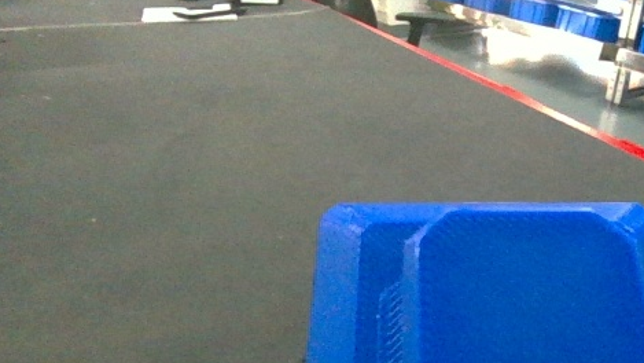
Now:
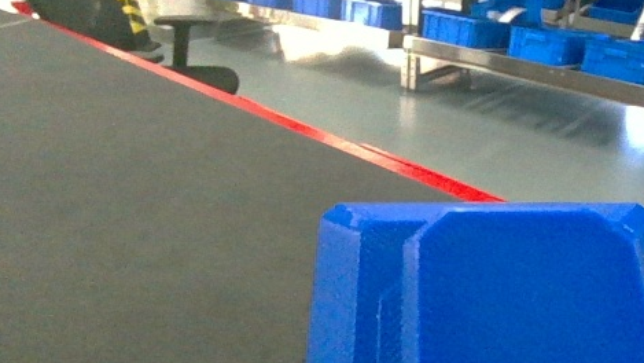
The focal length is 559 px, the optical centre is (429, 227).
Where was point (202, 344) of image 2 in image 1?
hidden
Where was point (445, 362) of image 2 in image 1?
on the gripper
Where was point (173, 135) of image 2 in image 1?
[452, 112]
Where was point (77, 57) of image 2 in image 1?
[363, 40]
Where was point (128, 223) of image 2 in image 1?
[432, 175]
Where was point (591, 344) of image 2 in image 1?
on the gripper
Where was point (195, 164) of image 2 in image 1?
[475, 137]
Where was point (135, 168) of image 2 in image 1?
[427, 134]
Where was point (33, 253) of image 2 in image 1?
[369, 186]
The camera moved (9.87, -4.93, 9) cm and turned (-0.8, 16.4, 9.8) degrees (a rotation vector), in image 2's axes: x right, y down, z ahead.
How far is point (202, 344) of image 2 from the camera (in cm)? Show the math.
Match in image 1: hidden, so can't triangulate
Estimated depth ~ 39.2 cm
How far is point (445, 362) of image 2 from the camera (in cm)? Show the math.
Match in image 1: it moves with the camera, so can't triangulate
Estimated depth ~ 5.9 cm
